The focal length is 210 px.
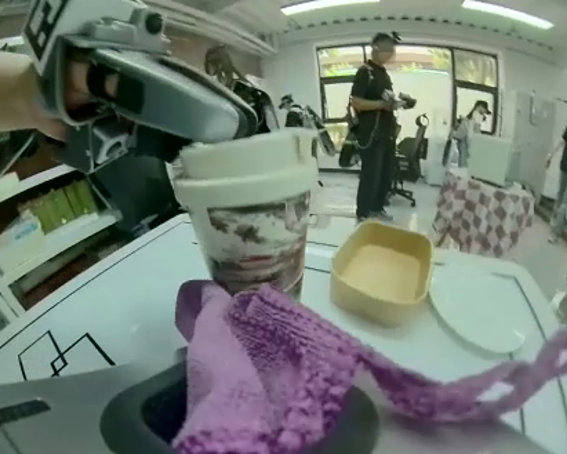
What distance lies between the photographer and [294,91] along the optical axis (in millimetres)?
4433

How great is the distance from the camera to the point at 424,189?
352.5 centimetres

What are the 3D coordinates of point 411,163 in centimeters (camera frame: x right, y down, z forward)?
(178.6, -87.6, 273.7)

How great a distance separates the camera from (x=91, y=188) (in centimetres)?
124.9

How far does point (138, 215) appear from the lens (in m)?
1.305

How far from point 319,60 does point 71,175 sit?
197.66 inches

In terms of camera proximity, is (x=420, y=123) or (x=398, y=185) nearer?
(x=420, y=123)

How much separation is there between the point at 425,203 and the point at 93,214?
4.030m

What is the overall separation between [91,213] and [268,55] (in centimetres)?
499.0

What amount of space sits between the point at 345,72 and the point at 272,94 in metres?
1.698

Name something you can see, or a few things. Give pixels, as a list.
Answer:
- cloth (272, 378)
- cup (249, 228)

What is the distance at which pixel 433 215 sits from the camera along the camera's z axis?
2585 mm

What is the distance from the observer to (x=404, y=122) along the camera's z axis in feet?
13.011

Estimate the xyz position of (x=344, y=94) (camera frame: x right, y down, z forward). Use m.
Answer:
(1.409, -2.879, 4.259)

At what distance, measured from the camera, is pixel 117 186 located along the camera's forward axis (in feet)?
3.840

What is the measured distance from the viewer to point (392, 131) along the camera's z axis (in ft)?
5.916
